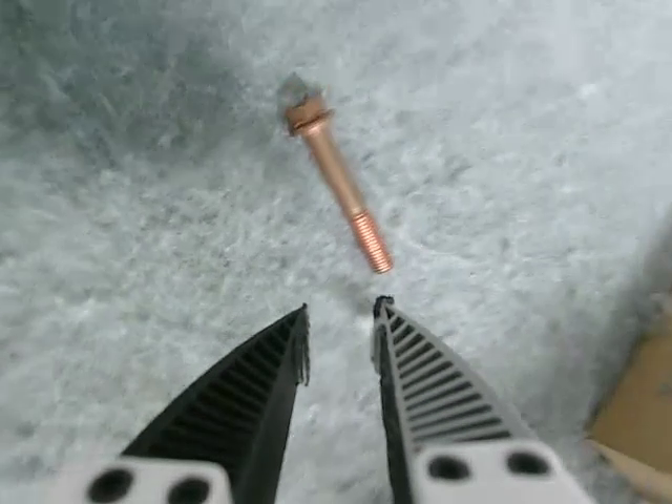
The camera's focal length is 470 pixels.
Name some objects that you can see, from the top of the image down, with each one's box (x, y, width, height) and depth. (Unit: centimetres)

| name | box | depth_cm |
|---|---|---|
| copper bolt | [285, 77, 108, 196] | 17.7 |
| brown cardboard box | [589, 317, 83, 186] | 23.2 |

